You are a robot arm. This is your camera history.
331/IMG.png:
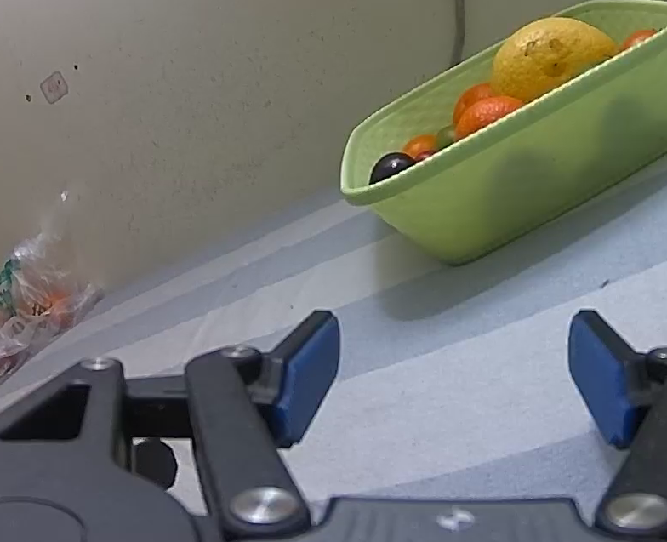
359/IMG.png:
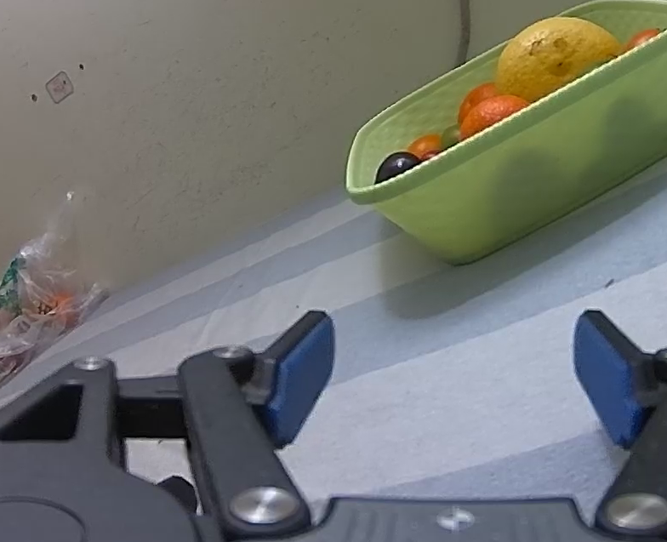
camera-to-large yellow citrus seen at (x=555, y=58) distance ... 0.266 m
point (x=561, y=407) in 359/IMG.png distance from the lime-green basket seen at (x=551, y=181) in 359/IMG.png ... 0.112 m
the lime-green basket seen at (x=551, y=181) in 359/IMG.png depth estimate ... 0.250 m
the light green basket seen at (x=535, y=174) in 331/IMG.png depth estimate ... 0.247 m
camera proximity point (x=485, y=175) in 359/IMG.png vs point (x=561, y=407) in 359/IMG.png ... Point (x=561, y=407) in 359/IMG.png
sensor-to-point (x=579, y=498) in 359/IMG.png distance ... 0.144 m
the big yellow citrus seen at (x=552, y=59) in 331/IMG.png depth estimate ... 0.266 m
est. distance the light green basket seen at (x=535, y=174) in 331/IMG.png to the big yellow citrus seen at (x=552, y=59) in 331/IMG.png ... 0.063 m
